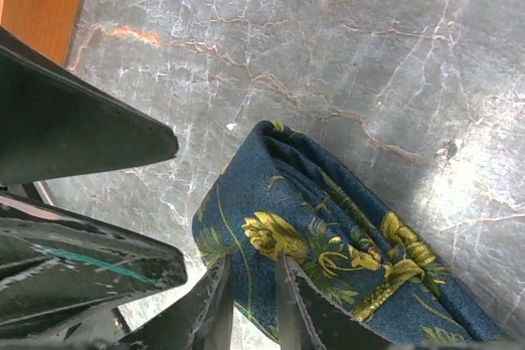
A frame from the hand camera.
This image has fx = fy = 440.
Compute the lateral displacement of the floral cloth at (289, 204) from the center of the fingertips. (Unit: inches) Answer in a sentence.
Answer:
The left/right displacement of the floral cloth at (289, 204) relative to the tool tip is 0.4 inches right.
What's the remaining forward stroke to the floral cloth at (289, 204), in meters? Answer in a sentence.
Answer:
The forward offset of the floral cloth at (289, 204) from the gripper's fingertips along the gripper's pointing direction is 0.010 meters.
